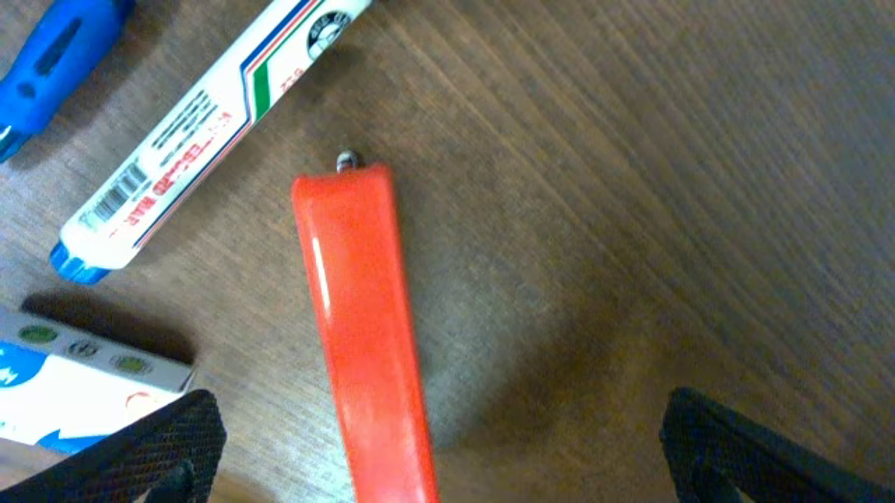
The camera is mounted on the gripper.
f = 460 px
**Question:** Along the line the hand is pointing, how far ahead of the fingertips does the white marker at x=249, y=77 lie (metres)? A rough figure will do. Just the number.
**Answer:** 0.04

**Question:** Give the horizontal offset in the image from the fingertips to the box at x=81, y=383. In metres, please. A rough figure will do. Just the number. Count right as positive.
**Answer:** -0.09

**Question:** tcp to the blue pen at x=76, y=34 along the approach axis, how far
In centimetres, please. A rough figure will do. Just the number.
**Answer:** 4

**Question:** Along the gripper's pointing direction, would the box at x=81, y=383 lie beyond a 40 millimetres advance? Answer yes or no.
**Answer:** No

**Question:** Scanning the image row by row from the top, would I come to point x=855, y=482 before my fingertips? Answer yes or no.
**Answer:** No

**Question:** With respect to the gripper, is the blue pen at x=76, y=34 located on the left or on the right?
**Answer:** left

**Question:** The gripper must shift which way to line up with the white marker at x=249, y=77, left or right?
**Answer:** left

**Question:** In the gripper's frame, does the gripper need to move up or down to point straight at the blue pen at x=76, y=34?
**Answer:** up

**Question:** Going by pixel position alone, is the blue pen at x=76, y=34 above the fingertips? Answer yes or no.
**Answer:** Yes

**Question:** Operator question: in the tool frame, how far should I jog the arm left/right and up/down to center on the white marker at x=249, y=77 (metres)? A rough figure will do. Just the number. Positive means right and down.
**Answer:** [-0.05, -0.06]

